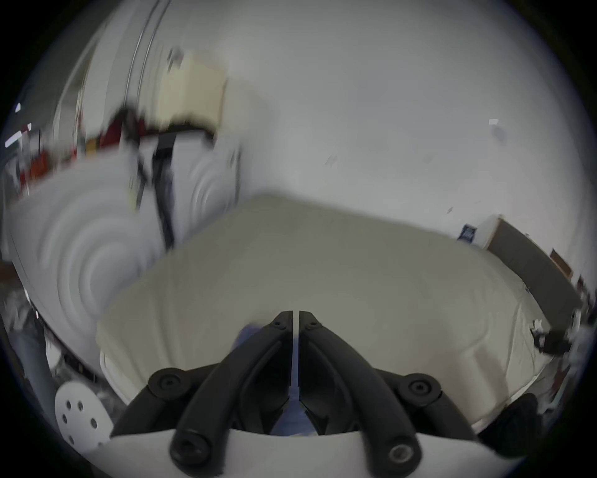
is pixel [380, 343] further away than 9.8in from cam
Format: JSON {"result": true}
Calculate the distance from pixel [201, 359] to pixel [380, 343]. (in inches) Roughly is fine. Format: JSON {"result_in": 15}
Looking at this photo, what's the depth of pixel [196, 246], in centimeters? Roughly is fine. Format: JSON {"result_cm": 54}
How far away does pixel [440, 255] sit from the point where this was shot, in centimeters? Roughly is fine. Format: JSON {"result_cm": 77}
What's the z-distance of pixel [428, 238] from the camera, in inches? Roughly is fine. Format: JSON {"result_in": 38}
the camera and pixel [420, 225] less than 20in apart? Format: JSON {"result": false}
